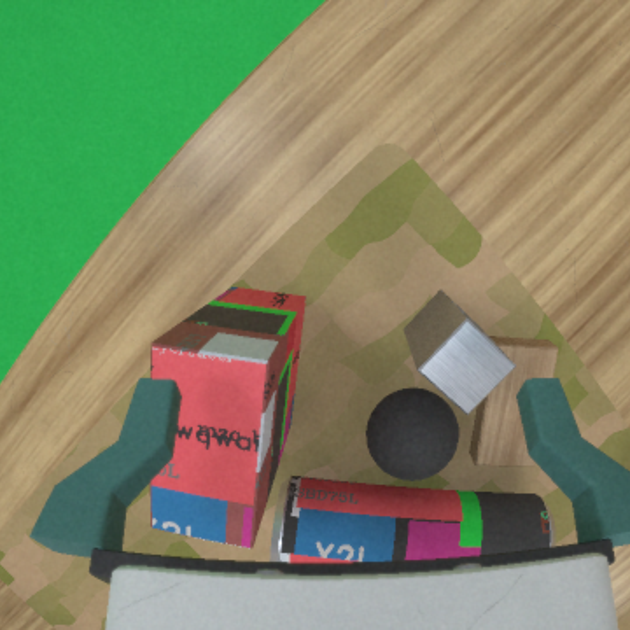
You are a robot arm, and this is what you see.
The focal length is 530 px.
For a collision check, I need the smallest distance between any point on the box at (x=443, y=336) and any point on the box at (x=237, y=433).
Roughly 4.7 cm.
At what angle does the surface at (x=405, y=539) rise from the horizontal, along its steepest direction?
Roughly 36 degrees.
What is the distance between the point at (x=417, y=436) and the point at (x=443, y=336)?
Roughly 5.1 cm.
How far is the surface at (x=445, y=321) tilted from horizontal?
Roughly 90 degrees.
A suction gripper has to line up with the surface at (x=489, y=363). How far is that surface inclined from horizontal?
Roughly 0 degrees.
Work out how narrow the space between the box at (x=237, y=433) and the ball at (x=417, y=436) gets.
Roughly 3.6 cm.
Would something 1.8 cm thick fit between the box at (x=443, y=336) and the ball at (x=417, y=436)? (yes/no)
No.
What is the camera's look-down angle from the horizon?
Roughly 77 degrees.
